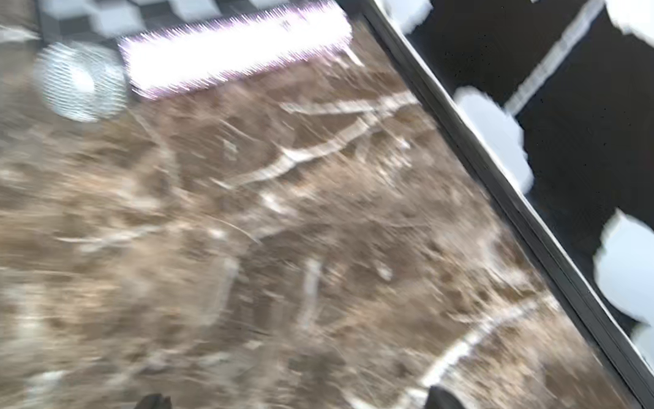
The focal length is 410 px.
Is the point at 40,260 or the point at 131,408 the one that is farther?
the point at 40,260

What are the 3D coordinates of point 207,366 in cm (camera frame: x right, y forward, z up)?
(-6.7, 23.0, -8.3)

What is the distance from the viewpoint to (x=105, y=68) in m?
0.269

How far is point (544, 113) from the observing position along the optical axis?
348 mm

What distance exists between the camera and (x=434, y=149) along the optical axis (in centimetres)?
33.7

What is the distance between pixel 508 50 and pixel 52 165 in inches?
14.61

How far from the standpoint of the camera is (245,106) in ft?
1.071

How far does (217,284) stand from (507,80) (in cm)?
29.1

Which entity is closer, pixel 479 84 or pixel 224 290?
pixel 224 290

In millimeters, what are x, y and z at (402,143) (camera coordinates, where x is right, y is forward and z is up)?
(58, 334, 47)

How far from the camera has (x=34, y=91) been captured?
30.0 centimetres

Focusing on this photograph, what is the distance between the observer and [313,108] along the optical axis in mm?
338

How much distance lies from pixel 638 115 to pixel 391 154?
0.534 feet

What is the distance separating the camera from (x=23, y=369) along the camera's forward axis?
0.212m

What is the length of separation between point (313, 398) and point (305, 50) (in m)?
0.249

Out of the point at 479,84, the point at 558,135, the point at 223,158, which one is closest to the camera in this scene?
the point at 223,158

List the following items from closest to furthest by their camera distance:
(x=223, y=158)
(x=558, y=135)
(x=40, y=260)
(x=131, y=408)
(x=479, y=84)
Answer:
(x=131, y=408)
(x=40, y=260)
(x=223, y=158)
(x=558, y=135)
(x=479, y=84)

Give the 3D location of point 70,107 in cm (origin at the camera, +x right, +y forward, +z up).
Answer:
(-18.2, 27.2, 6.4)

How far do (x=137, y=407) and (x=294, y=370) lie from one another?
15.5 cm

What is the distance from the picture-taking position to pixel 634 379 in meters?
0.274

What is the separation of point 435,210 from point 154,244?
196 millimetres

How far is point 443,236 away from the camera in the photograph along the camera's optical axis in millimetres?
298
